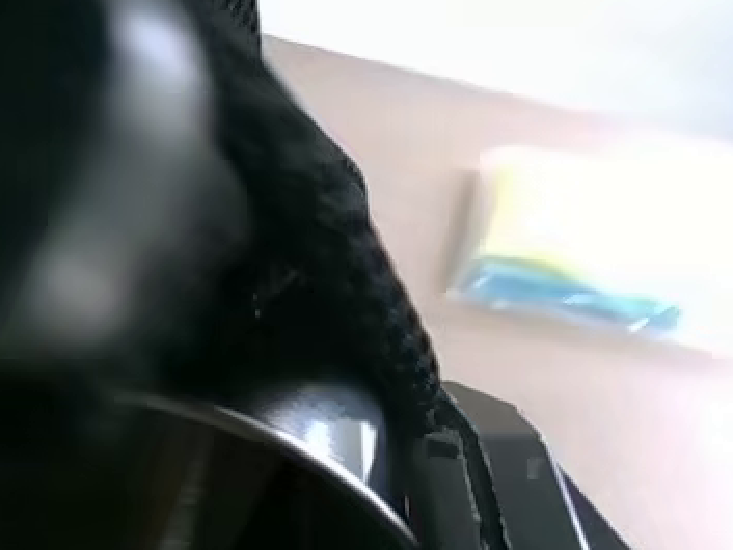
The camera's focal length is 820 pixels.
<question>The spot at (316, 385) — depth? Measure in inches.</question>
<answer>2.6 in</answer>
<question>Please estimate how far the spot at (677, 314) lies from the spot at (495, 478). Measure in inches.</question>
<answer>9.1 in</answer>
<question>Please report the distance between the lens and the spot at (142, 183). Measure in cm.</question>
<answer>6.5 cm</answer>
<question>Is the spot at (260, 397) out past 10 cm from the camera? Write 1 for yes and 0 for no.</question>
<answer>0</answer>
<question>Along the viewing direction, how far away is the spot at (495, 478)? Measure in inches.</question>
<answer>2.7 in</answer>
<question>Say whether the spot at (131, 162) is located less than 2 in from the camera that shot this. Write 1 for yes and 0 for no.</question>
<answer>0</answer>
